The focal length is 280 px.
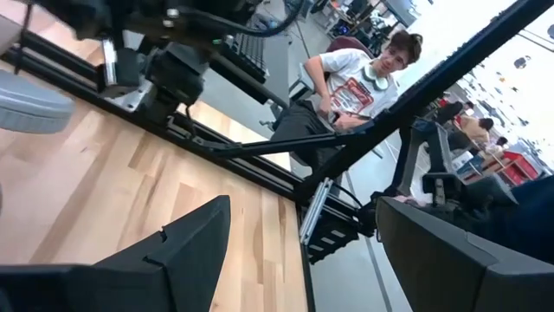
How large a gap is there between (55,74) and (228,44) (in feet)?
1.327

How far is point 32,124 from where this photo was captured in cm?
18.2

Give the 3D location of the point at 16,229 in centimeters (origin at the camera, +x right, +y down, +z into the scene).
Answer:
(-28.7, 7.7, 30.3)

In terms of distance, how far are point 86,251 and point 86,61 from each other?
34.5 centimetres

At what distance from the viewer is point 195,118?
0.612m

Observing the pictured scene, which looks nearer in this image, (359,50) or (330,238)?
(330,238)

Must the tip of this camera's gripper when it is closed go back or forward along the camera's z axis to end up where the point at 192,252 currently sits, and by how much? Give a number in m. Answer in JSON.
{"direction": "back", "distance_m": 0.039}

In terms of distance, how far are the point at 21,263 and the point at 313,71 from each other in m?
1.531

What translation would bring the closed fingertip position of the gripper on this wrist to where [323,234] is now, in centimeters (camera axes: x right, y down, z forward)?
(10.8, 18.5, 64.9)

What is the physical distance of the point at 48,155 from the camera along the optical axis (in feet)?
1.220

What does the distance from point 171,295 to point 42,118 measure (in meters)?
0.195

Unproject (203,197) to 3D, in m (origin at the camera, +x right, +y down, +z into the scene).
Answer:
(-0.135, 0.069, 0.501)

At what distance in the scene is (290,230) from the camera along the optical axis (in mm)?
596

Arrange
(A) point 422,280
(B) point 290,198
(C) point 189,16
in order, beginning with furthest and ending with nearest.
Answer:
(B) point 290,198, (C) point 189,16, (A) point 422,280

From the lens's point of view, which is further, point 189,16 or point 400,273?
point 189,16

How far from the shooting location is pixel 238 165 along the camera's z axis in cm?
58.8

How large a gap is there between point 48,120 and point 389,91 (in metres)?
1.785

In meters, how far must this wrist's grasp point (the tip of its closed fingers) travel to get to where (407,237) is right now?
0.038

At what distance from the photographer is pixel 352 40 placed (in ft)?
5.675

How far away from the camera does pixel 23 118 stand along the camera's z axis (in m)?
0.177

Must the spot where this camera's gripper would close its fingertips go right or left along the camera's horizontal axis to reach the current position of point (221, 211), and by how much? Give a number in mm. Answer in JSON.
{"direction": "left", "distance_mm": 29}

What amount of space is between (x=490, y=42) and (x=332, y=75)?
127.9 centimetres

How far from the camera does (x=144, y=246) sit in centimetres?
6.5

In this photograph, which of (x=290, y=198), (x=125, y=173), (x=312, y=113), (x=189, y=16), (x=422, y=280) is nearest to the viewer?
(x=422, y=280)

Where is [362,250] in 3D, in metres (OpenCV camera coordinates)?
(0.698, 0.777, 2.359)

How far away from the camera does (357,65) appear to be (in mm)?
1639

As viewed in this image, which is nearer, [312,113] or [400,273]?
[400,273]
